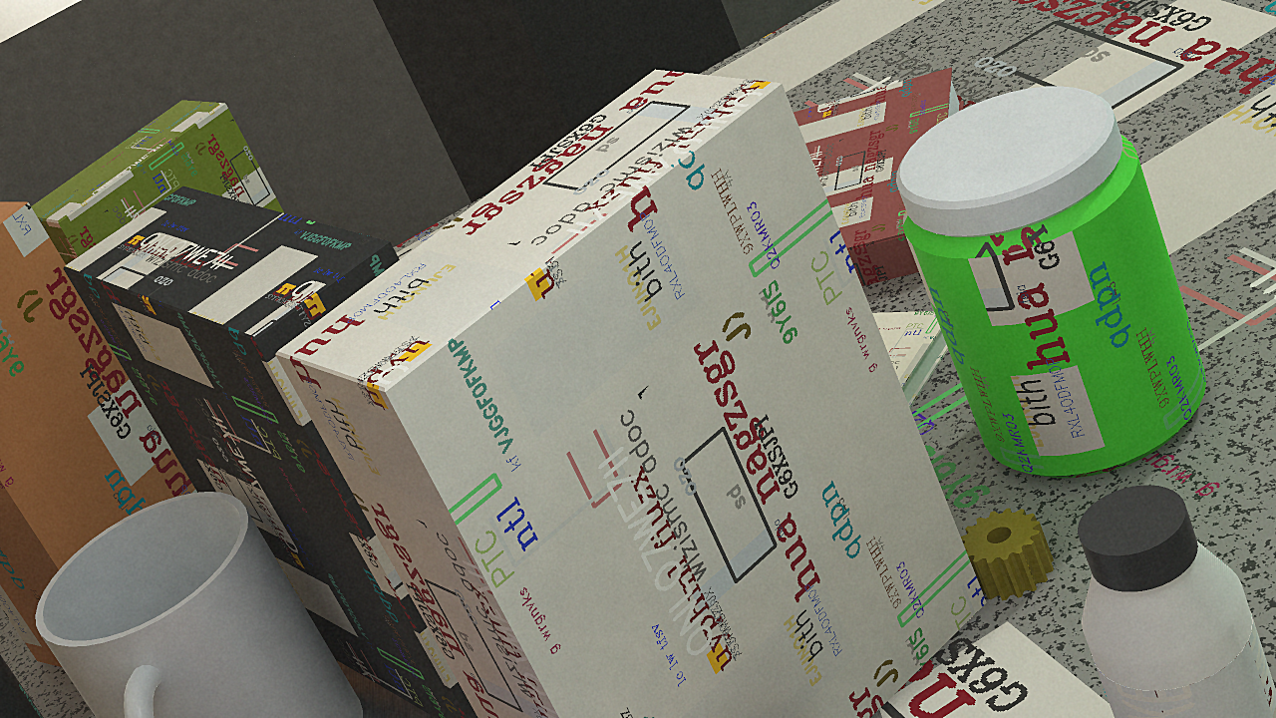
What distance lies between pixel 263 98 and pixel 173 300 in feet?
10.90

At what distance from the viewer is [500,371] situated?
2.014 ft

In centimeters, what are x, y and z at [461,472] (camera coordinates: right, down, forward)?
(-4.9, 3.2, 61.1)

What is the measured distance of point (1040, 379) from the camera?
0.77 meters

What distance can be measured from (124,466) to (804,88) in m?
0.44

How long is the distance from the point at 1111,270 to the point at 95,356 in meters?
0.42

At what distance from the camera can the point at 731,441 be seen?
0.67 meters

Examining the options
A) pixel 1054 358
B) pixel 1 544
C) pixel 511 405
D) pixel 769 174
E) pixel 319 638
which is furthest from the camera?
pixel 1 544

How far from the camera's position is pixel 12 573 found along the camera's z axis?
0.93 meters

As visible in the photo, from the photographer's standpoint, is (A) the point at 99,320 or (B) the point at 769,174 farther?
(A) the point at 99,320

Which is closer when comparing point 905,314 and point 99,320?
point 99,320

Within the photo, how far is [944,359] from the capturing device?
90.0 centimetres

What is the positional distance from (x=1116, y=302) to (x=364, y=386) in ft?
0.95

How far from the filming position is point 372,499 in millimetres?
653

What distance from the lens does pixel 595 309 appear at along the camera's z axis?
0.63 metres

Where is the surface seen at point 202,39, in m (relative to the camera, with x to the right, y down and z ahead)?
(-0.891, -0.654, 4.476)

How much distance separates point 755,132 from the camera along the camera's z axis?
25.86 inches
